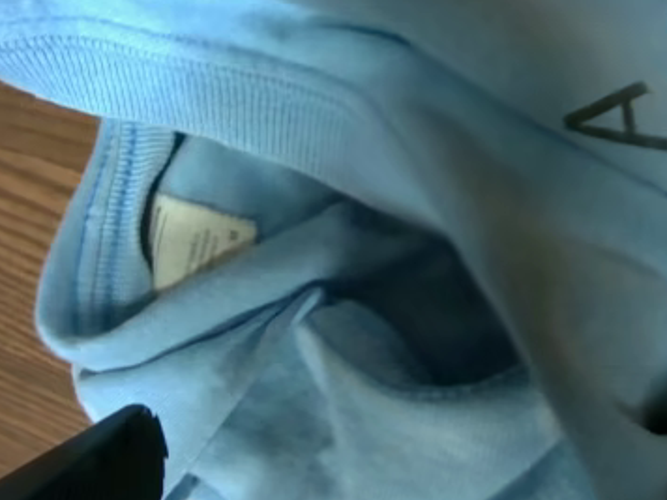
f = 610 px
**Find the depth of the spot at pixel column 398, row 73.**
Looks like 118 mm.

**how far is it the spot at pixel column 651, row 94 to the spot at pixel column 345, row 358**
Just about 76 mm.

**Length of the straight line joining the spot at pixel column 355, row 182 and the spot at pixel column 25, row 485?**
It comes to 77 mm.

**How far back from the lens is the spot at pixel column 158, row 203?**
Around 150 mm.

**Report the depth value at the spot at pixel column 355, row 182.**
Depth: 126 mm.

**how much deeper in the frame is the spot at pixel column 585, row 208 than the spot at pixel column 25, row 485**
About 30 mm further away.

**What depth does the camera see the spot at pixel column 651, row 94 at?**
The depth is 104 mm.

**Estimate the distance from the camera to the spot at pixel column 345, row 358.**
Its depth is about 119 mm.

